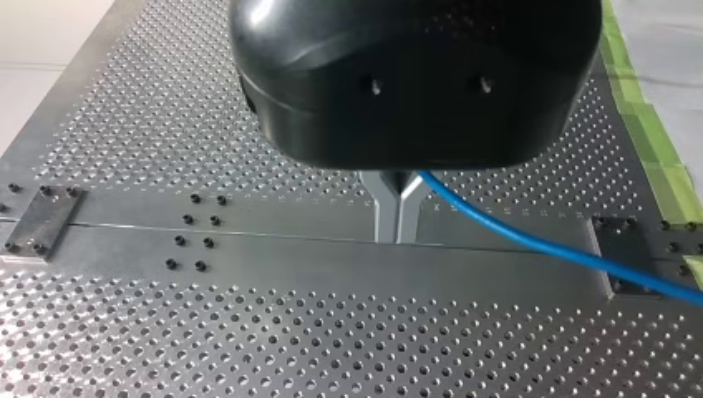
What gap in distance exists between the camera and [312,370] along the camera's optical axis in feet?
1.48

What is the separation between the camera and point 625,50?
78.3 cm

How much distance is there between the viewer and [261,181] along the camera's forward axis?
1.967 ft

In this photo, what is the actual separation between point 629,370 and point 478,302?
5.63 inches

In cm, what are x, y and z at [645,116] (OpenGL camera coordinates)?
(38.9, 13.2, -68.2)

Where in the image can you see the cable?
(533,244)

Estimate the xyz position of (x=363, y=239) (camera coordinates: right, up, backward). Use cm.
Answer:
(0.7, -2.7, -54.6)

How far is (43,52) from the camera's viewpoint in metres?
1.78

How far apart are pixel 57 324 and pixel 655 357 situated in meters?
0.56

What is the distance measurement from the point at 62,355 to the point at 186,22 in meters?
0.57

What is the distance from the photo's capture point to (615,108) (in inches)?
27.28

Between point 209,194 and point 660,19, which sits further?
point 660,19

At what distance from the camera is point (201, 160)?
62.1 cm

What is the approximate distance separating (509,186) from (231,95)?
1.293 ft

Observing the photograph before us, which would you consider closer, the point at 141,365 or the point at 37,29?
the point at 141,365

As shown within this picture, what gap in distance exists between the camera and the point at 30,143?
635 mm

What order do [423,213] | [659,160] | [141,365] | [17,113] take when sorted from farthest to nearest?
1. [17,113]
2. [659,160]
3. [423,213]
4. [141,365]

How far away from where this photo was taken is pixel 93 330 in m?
0.47
